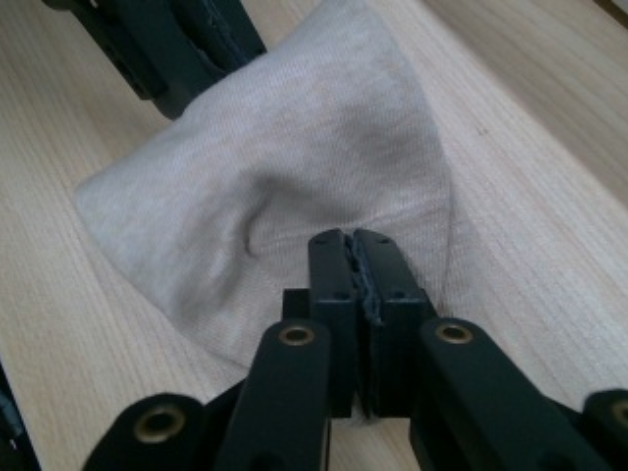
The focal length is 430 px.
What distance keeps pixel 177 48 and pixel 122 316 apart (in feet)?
0.252

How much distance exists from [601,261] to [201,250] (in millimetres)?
108

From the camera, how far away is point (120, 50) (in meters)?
0.102

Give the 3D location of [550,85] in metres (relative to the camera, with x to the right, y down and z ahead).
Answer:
(0.075, -0.048, 0.135)

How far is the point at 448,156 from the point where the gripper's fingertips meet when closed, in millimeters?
49

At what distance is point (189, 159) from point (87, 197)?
0.093 ft

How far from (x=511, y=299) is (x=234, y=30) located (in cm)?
10.3

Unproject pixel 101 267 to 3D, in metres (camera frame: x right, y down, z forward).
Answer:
(-0.066, 0.010, 0.130)

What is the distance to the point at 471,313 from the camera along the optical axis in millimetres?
117

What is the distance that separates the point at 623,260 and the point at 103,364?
0.150 meters

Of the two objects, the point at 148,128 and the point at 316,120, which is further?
the point at 148,128

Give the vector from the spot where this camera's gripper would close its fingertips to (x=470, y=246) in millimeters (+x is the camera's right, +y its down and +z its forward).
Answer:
(37, -3, 10)

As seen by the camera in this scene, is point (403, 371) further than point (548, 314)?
No

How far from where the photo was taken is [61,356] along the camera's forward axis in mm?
124

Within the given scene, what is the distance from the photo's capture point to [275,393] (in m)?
0.053

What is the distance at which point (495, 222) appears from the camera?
124mm

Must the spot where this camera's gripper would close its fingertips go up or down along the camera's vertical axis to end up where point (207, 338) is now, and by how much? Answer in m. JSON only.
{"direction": "down", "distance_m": 0.017}

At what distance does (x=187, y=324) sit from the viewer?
9.5cm

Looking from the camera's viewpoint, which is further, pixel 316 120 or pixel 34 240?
pixel 34 240

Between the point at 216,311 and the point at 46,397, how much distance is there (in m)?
0.067

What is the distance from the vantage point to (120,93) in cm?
14.9

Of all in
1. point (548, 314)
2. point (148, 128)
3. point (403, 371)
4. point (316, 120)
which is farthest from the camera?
point (148, 128)

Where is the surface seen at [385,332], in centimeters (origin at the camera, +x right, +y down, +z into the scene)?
(1.1, 1.5, 6.7)

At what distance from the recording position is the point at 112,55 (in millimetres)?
106

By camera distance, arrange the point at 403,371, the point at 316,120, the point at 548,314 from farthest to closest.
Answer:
1. the point at 548,314
2. the point at 316,120
3. the point at 403,371

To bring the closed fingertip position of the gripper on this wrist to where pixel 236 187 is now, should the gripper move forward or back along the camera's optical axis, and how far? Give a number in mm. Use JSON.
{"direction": "back", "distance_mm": 18}

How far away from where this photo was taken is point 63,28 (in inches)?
6.29
